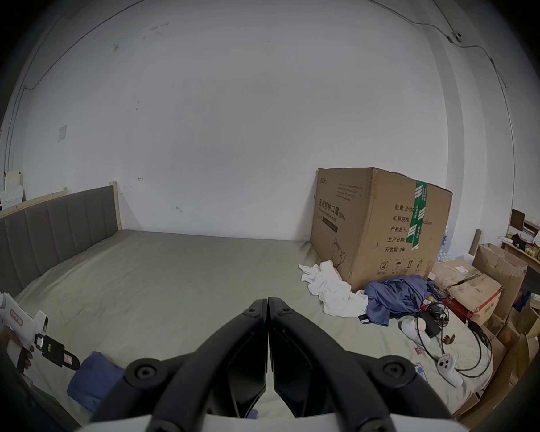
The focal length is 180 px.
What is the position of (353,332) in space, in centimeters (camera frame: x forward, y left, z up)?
(41.8, -25.7, -35.5)

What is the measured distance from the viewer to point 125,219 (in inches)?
43.61

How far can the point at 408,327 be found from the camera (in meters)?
0.372

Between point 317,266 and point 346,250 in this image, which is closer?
point 346,250

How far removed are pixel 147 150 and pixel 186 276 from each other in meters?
0.966

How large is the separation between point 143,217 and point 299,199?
1.157 m

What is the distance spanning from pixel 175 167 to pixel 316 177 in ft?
3.091

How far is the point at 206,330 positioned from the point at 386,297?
0.605 metres

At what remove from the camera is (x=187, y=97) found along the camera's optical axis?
0.934 metres

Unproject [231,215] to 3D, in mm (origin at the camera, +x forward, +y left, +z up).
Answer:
(1143, 255, 2)

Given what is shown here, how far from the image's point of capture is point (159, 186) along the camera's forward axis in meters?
1.073

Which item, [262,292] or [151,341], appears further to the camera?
[262,292]

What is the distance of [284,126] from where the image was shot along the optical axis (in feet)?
3.348

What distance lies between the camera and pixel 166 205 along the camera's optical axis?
1.104 metres

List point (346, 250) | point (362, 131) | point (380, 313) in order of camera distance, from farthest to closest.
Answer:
point (362, 131) → point (346, 250) → point (380, 313)

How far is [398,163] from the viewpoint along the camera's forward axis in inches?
42.41

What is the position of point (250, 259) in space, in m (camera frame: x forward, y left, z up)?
(0.869, 0.101, -0.220)

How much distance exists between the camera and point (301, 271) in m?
0.783

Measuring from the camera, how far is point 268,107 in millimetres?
985

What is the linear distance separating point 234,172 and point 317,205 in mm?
567

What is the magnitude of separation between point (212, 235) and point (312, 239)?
0.688 metres

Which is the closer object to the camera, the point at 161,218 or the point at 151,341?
the point at 151,341

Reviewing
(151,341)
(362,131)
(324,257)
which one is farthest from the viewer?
(362,131)
